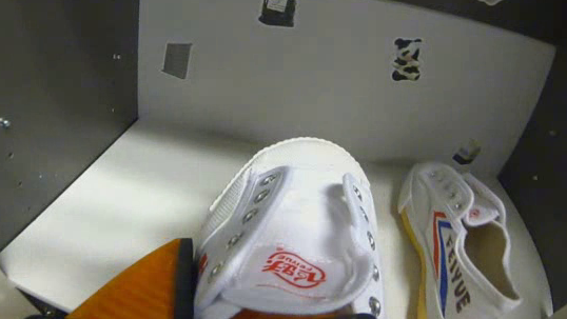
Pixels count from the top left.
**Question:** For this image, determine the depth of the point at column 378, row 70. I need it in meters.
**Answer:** 0.323 meters.

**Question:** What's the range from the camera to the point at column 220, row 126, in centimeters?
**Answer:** 38.2 centimeters.

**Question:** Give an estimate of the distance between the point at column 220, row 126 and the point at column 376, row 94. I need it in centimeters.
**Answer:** 17.9 centimeters.

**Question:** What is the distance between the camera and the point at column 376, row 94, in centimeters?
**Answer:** 34.1 centimeters.

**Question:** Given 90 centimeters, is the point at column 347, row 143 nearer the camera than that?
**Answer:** Yep.

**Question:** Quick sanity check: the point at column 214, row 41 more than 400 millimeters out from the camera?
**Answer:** Nope.

